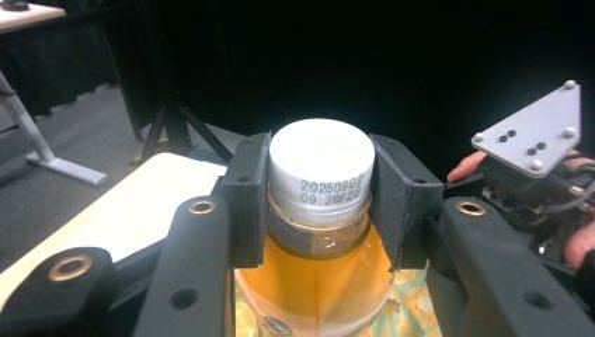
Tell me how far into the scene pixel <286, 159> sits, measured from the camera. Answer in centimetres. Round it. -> approx. 9 centimetres
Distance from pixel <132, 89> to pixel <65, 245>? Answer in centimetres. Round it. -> approx. 114 centimetres
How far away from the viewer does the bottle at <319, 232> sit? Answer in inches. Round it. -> approx. 4 inches
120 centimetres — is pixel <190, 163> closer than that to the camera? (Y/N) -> Y
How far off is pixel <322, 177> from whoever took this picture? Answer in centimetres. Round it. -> approx. 9 centimetres
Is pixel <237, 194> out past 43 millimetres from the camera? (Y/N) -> Y
